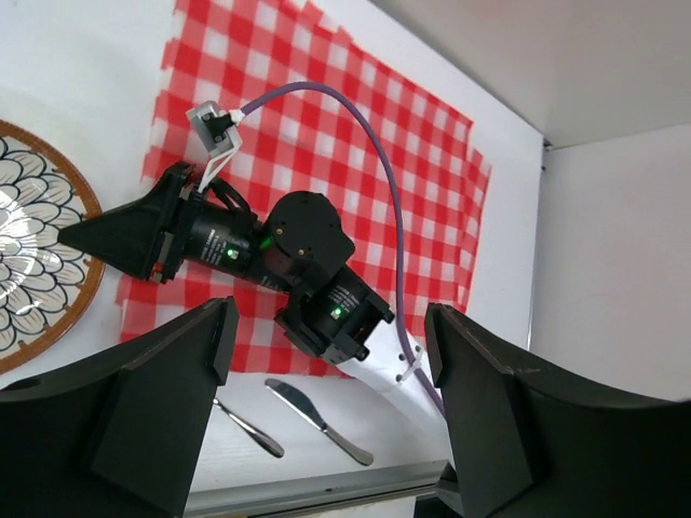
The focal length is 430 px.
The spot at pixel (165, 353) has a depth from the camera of 10 cm.
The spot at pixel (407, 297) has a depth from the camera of 67 cm.
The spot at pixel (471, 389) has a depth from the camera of 10 cm.
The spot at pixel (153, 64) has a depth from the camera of 44 cm.
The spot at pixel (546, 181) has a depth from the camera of 101 cm.
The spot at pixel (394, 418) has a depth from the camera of 65 cm.
